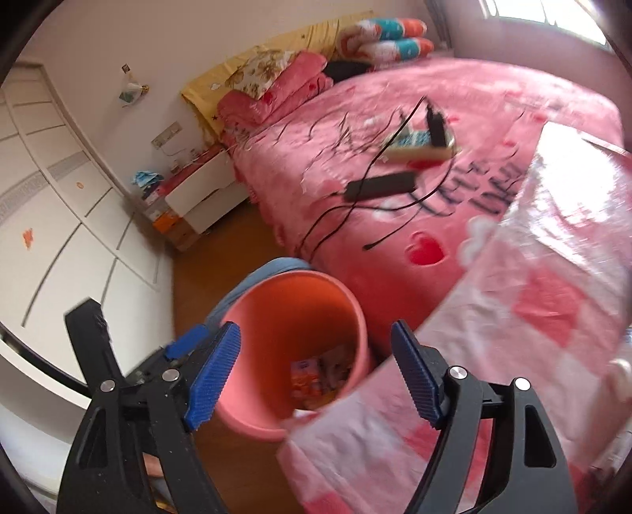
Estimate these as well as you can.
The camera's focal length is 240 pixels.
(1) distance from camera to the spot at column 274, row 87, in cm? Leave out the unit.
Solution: 109.8
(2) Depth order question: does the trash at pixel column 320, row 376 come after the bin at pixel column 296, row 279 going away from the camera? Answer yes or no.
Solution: Yes
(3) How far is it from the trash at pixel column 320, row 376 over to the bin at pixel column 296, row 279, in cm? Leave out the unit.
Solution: 20.8
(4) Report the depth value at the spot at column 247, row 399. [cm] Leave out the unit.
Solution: 30.0
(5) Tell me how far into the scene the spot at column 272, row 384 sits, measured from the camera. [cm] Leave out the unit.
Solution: 38.0
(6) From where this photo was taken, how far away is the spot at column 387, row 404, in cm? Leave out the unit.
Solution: 13.0
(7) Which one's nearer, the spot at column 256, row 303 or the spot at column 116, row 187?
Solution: spot at column 256, row 303
